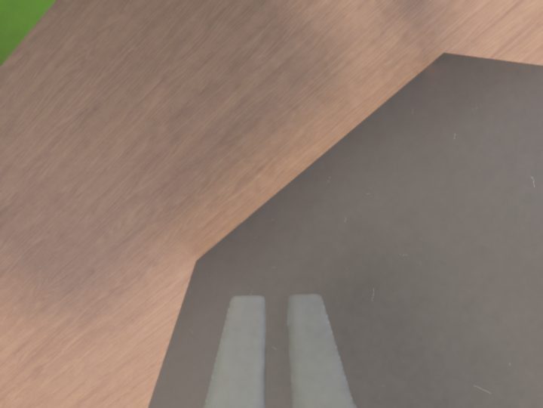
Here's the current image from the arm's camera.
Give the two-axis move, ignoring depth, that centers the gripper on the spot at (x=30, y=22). 5.9 cm to the left and 6.3 cm up
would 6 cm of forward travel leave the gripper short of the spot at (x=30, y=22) Nope
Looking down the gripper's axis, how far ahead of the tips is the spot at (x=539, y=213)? 25.8 cm
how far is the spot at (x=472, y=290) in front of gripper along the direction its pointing 22.3 cm
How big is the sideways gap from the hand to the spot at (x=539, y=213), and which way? 23.4 cm to the right
